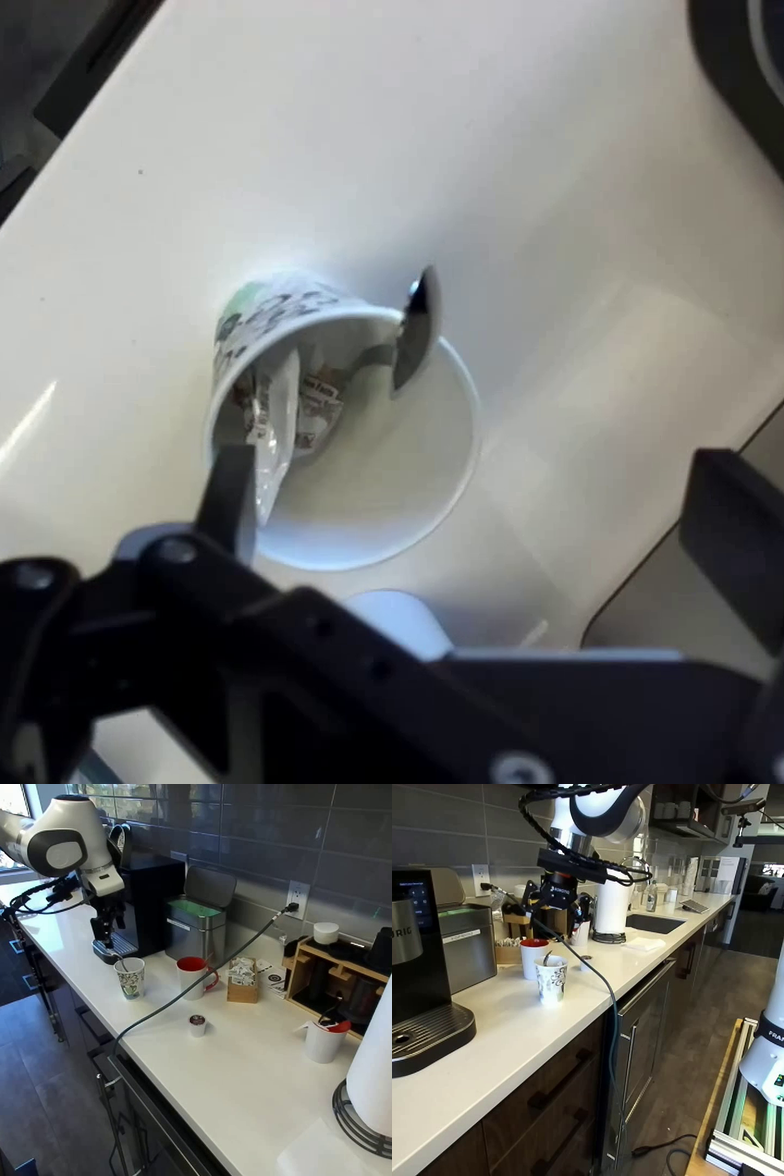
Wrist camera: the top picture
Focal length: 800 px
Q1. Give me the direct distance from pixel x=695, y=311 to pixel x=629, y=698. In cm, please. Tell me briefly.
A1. Estimated: 35 centimeters.

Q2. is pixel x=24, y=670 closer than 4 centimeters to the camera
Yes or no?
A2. no

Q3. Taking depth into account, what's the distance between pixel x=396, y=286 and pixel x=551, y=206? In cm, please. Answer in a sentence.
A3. It's about 8 centimeters.

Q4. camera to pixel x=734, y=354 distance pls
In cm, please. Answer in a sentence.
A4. That's 42 centimeters.

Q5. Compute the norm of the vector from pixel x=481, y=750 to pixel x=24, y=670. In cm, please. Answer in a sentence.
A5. It's about 5 centimeters.

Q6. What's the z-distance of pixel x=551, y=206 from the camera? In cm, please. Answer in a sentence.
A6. I'd estimate 36 centimeters.

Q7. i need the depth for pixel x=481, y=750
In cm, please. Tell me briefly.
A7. Roughly 7 centimeters.

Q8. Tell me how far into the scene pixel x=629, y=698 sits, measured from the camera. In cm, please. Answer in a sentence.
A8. Its depth is about 9 centimeters.

